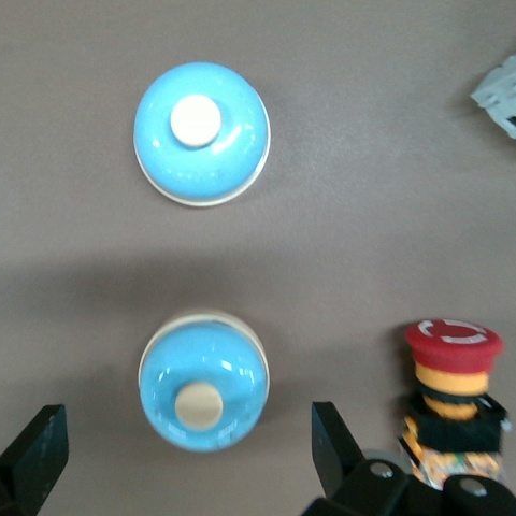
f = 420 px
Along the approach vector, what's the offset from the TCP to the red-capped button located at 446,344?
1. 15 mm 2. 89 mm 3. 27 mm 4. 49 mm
1

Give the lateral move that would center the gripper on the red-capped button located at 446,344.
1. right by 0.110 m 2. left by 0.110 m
1

